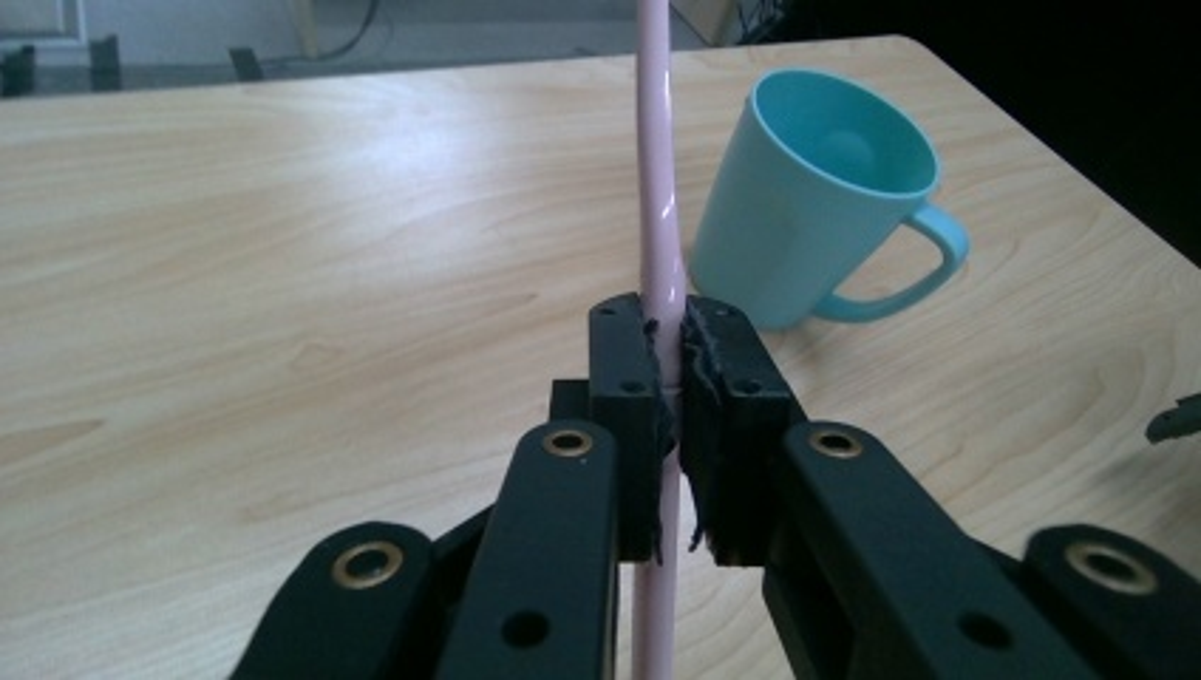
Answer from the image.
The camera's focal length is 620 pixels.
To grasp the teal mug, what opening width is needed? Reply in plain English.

I'd estimate 4.3 inches.

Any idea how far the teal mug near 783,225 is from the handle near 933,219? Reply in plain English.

2.4 inches

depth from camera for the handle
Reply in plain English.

The camera is 10.1 inches from the handle.

